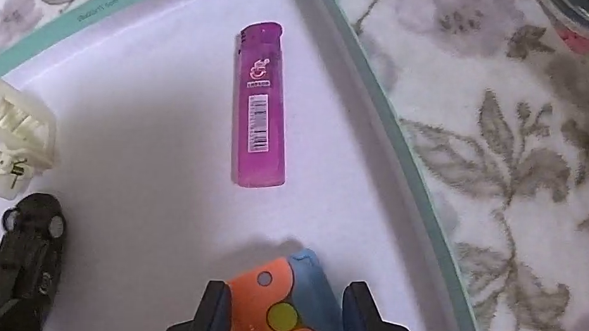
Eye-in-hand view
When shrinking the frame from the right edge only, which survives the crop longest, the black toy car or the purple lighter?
The black toy car.
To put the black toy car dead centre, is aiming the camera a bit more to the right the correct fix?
No.
